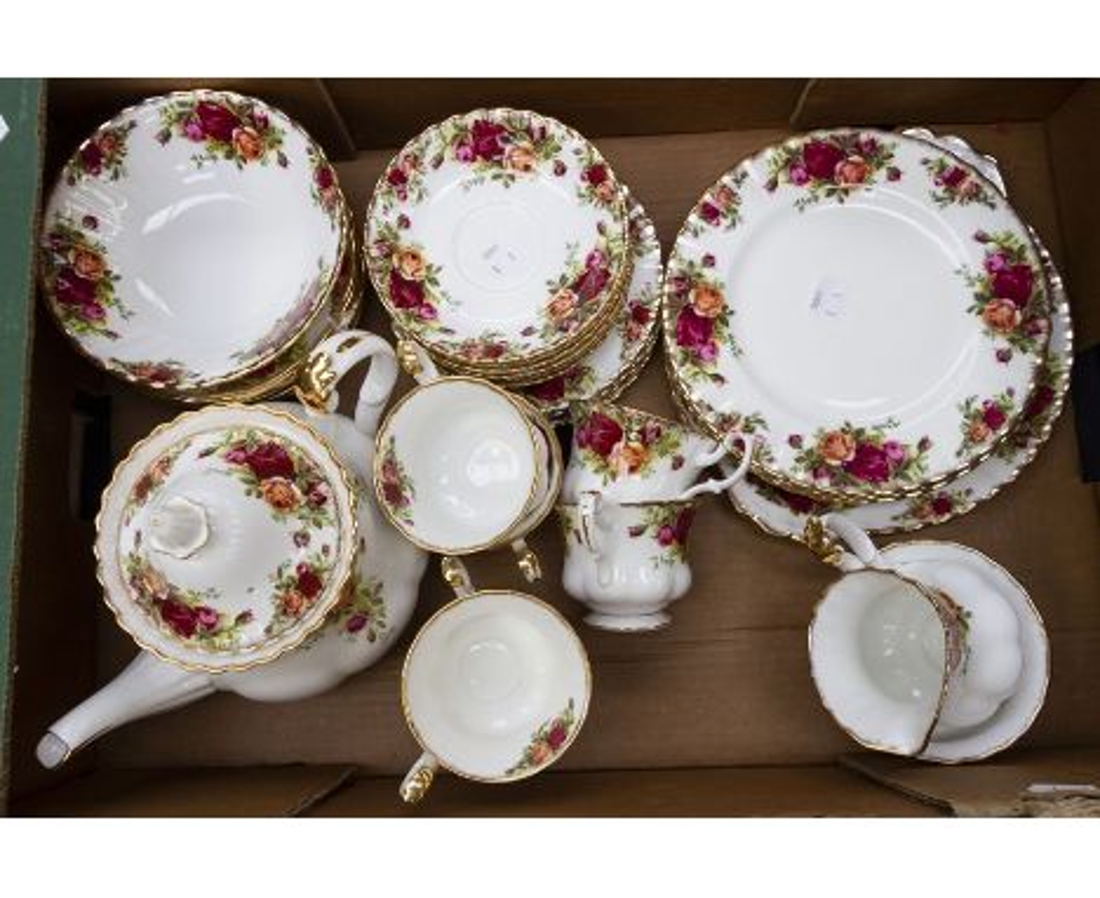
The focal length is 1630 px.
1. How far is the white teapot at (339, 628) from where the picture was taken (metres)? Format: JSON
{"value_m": 0.822}
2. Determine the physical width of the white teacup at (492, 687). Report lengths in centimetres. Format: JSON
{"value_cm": 11.8}
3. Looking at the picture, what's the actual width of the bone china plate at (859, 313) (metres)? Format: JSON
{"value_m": 0.205}
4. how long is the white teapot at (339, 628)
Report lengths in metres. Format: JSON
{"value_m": 0.265}
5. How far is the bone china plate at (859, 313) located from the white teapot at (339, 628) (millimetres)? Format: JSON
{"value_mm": 325}
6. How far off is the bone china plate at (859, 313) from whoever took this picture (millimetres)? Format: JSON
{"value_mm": 884}
